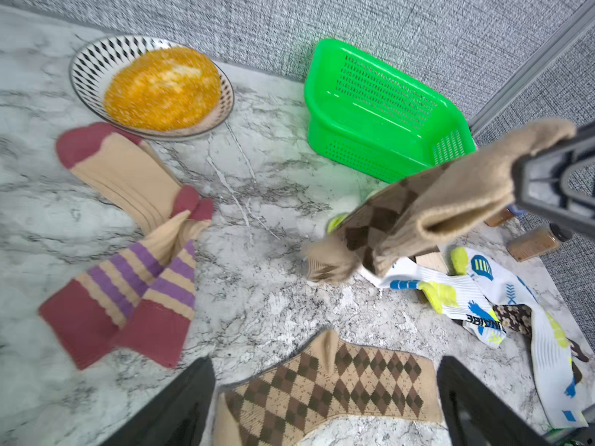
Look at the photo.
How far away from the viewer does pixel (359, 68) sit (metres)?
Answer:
Somewhere near 0.543 metres.
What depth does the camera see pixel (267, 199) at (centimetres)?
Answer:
That's 39.9 centimetres.
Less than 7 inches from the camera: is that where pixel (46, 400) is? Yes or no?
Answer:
no
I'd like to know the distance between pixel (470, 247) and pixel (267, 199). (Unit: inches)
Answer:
The distance is about 16.8 inches.
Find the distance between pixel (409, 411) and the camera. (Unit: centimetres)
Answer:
It's about 30.8 centimetres away.
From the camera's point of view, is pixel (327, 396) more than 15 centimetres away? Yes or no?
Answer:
yes
